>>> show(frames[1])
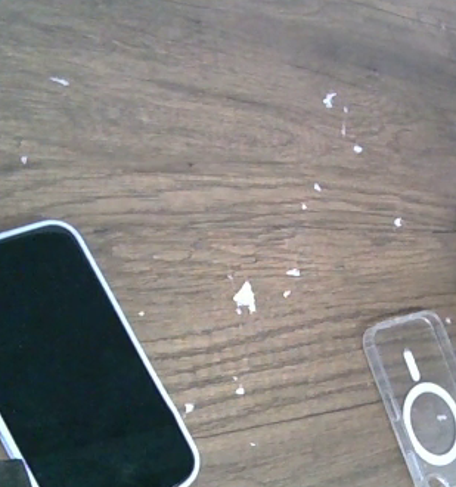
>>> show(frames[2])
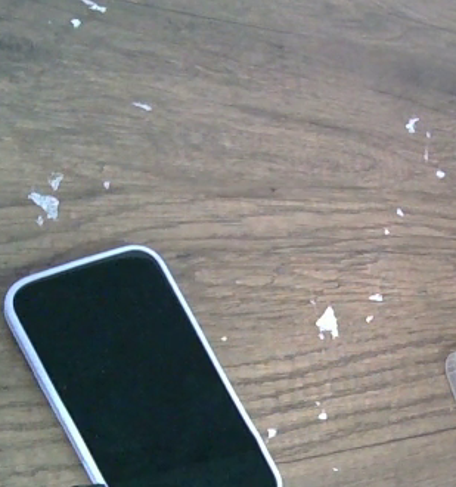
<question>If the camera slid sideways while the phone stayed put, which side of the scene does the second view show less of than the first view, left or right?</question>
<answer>right</answer>
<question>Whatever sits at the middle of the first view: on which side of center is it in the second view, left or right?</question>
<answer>right</answer>
